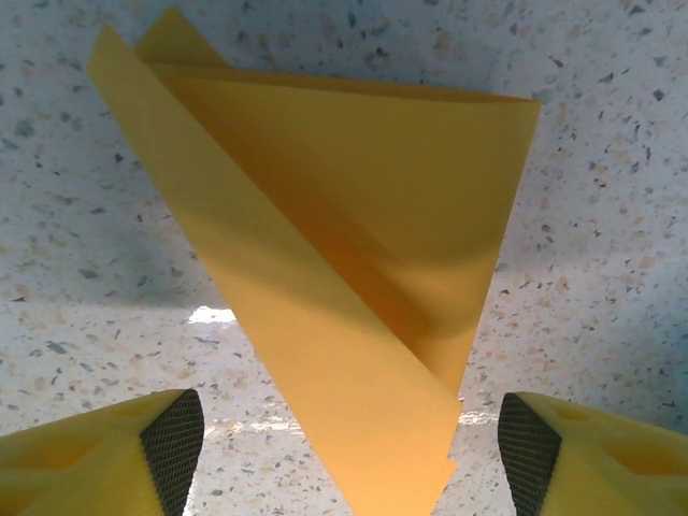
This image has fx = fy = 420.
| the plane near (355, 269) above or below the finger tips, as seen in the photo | above |
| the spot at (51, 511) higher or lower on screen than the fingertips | lower |
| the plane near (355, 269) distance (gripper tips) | 3 cm |
